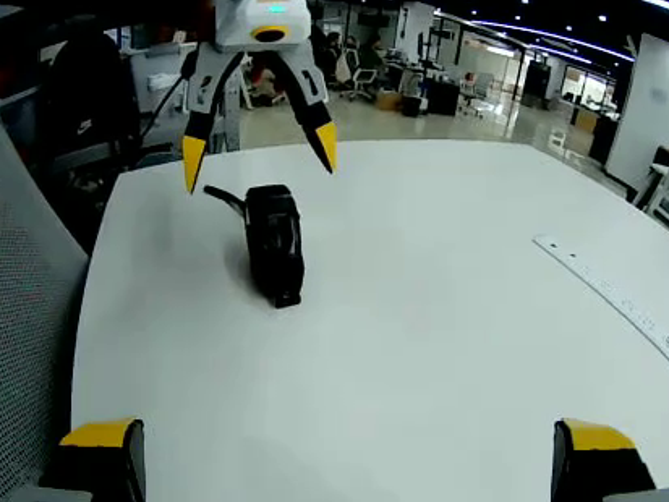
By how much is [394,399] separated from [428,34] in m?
6.81

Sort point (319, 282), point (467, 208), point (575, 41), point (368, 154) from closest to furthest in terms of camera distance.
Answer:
point (319, 282)
point (467, 208)
point (368, 154)
point (575, 41)

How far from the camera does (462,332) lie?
0.962 feet

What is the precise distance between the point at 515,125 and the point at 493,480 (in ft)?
18.64

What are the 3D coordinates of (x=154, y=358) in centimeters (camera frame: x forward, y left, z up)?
(24.1, 14.6, -8.6)

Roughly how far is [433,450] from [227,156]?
59.4 centimetres

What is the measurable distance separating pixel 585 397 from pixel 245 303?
0.33m

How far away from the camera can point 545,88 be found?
5174 mm

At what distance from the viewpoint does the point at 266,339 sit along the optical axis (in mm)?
272

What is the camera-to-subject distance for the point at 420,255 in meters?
0.39

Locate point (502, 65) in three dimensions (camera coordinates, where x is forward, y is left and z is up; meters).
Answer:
(5.303, -3.190, 3.575)

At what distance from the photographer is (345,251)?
0.39 meters

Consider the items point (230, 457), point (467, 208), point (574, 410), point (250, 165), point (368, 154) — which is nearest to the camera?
point (230, 457)

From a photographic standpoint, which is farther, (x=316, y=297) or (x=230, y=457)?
(x=316, y=297)

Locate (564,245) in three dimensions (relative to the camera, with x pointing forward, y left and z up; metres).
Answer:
(0.455, -0.362, 0.013)

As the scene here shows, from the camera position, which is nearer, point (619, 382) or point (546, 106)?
point (619, 382)

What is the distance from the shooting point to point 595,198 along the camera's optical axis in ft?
2.22

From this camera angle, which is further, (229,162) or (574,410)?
(229,162)

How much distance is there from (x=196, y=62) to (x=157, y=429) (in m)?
0.29

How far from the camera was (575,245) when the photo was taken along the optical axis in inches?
18.08

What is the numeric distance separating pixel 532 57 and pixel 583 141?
2.10m

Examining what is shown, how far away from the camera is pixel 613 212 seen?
24.42 inches

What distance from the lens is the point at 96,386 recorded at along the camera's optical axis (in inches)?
8.24
